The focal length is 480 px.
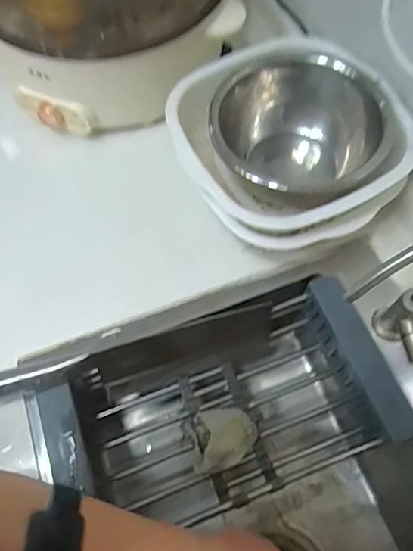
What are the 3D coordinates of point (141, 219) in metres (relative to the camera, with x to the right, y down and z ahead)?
(-0.117, -0.103, 0.855)

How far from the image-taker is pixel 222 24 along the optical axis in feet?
1.919

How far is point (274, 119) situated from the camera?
0.585 meters

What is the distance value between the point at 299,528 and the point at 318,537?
0.086ft

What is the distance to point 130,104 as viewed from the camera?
624mm

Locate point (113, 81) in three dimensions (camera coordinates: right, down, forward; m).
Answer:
(-0.115, -0.241, 0.572)

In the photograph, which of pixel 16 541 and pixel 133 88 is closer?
pixel 16 541

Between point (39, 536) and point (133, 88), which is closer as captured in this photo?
point (39, 536)

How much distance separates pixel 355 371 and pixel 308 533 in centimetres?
24.4

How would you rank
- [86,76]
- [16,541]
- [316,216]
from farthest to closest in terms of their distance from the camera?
[86,76]
[316,216]
[16,541]

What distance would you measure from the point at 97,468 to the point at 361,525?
0.360m

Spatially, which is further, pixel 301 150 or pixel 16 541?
pixel 301 150

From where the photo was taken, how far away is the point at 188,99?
55.2cm

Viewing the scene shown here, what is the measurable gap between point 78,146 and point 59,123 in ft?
0.180

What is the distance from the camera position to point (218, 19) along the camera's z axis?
57.8 cm

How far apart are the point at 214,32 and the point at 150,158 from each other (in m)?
0.210

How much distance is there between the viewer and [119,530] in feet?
1.156

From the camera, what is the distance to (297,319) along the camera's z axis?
640mm

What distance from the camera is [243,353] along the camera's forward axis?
628 mm

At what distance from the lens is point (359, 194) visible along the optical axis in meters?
0.487

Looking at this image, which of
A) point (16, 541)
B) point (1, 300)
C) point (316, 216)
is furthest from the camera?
point (1, 300)

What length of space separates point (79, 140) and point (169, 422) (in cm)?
40.8

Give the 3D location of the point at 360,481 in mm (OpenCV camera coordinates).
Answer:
(206, 274, 676)
